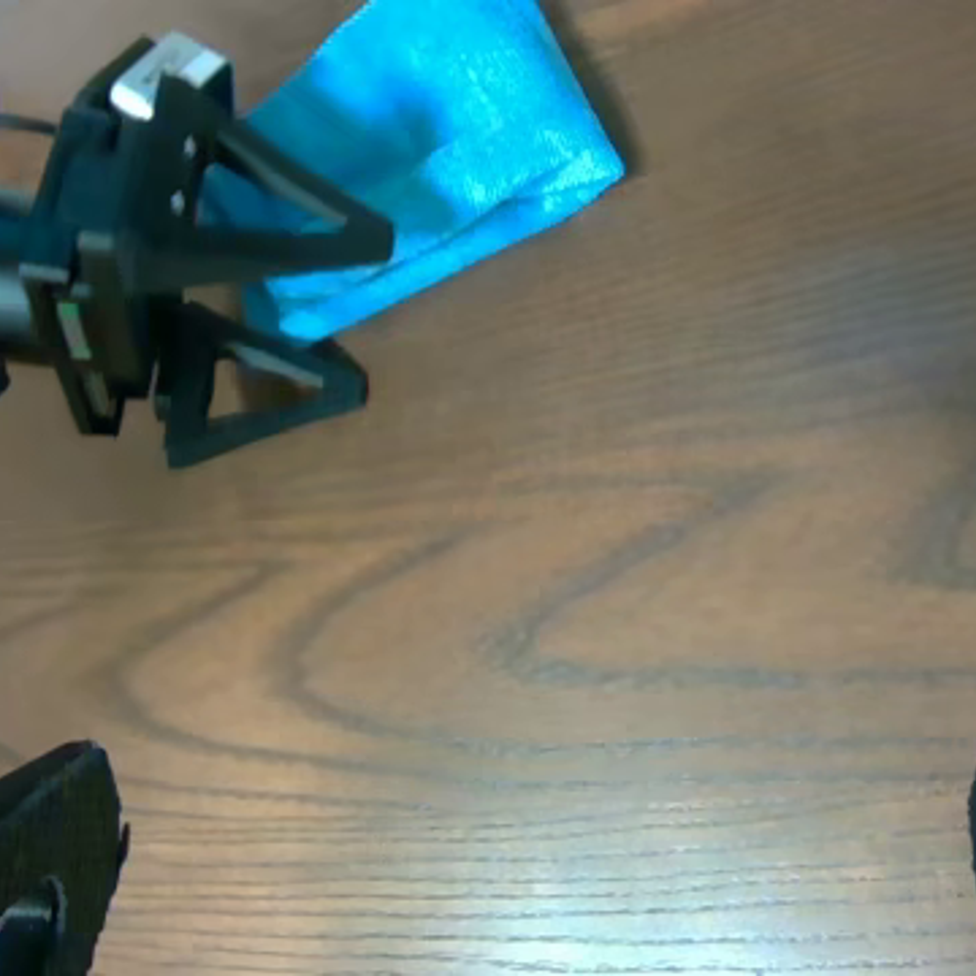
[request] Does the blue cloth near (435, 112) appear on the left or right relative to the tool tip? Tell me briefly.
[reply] For the blue cloth near (435, 112), it's left.
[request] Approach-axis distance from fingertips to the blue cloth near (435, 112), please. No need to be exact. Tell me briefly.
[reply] Approx. 0.28m.
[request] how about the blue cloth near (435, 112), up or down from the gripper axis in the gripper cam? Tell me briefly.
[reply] Camera frame says up.
